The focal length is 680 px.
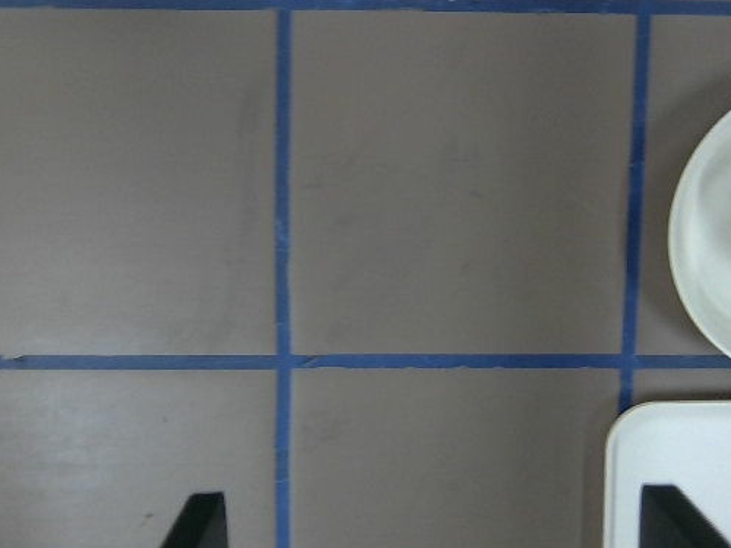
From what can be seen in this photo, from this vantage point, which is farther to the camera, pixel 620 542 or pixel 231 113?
pixel 620 542

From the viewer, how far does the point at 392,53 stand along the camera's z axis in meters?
0.444

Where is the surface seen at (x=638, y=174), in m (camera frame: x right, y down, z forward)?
(0.184, -0.067, 0.454)

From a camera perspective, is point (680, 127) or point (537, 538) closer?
point (680, 127)

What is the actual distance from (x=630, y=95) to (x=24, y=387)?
1.496 feet

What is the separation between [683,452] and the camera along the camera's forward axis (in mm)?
475

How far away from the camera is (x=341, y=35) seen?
0.443 m

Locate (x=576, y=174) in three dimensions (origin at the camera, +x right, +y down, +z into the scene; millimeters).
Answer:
(142, -67, 454)

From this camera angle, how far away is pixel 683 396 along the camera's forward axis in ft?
1.553

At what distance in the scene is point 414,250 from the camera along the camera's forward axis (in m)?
0.460

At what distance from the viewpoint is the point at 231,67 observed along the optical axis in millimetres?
445

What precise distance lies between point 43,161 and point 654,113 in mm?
408

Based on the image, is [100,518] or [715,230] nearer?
[715,230]

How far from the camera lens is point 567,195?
45.5 cm

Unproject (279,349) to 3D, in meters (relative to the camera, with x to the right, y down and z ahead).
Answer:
(-0.059, 0.052, 0.469)

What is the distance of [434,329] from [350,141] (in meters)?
0.140

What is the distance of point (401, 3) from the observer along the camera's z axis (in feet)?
1.445

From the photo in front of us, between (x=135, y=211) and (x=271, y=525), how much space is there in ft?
0.780

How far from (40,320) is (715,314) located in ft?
1.500

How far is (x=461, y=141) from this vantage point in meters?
0.451

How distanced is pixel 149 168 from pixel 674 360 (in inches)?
15.01
